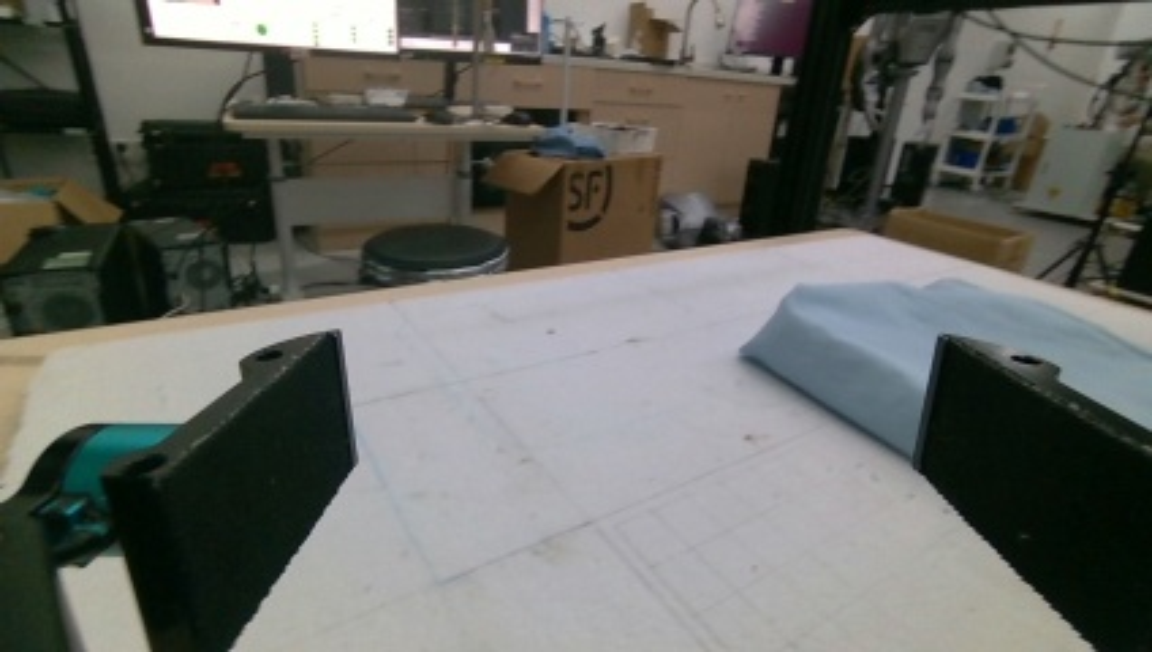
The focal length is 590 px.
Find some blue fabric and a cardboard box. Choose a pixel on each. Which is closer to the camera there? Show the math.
Blue fabric: at (846, 340), depth: about 32.8 cm
Cardboard box: at (582, 207), depth: about 194.3 cm
Comparison: 32.8 < 194.3
Closer: blue fabric
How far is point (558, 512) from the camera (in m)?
0.239
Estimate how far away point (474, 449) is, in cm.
27.3
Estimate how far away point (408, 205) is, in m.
2.027
